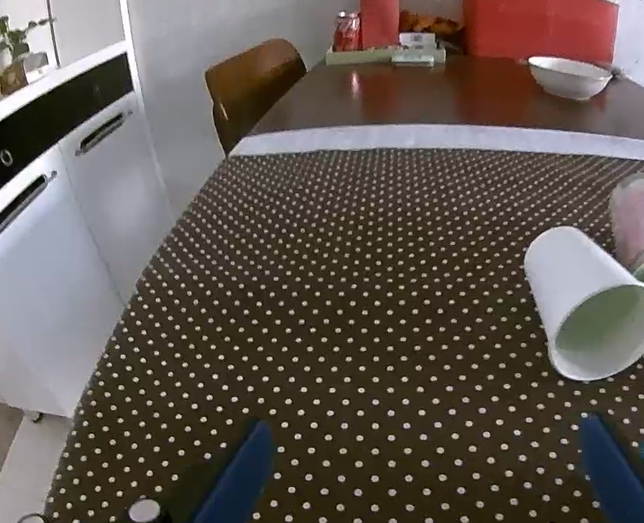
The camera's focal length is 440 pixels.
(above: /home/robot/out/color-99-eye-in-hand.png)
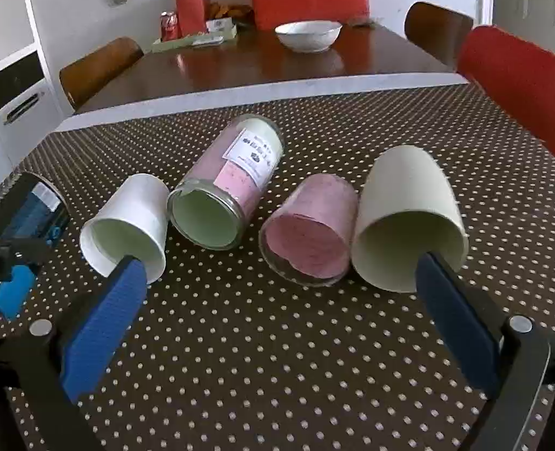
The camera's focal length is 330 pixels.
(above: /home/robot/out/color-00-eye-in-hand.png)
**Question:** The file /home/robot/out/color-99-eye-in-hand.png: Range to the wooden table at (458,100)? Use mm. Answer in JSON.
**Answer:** {"estimate_mm": 694}

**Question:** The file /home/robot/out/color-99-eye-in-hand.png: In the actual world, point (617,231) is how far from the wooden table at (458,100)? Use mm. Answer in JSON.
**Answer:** {"estimate_mm": 480}

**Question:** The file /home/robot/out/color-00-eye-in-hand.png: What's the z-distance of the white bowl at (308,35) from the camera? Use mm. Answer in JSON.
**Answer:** {"estimate_mm": 681}

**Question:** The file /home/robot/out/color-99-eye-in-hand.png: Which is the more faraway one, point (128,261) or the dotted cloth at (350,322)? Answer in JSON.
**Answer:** {"estimate": "point (128,261)"}

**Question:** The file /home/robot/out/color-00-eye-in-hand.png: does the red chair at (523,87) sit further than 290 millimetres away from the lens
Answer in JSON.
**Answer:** {"estimate": true}

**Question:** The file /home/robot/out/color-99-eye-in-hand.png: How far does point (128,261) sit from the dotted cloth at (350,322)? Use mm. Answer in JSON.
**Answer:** {"estimate_mm": 1306}

